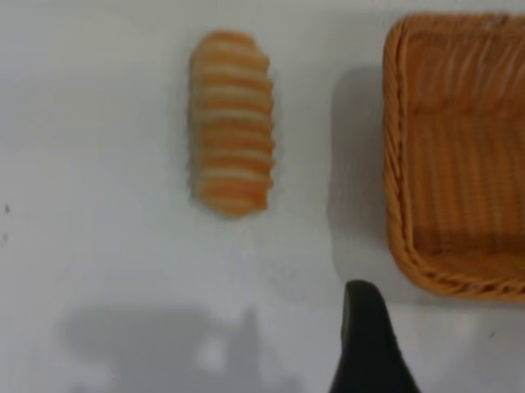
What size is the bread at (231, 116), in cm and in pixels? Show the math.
True size ≈ 14.3 cm
Opposite edges: (231, 32), (231, 217)
Size in the image = 217 − 32 = 185 px
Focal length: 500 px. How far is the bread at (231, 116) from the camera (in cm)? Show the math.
Distance from the camera = focal length × true size ÷ size in the image = 500 × 14.3 ÷ 185 = 38.6 cm
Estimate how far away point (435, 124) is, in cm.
42.8
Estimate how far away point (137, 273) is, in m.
0.358
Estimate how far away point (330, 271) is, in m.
0.386
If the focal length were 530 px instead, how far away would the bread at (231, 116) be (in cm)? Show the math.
Distance from the camera = focal length × true size ÷ size in the image = 530 × 14.3 ÷ 185 = 41.0 cm
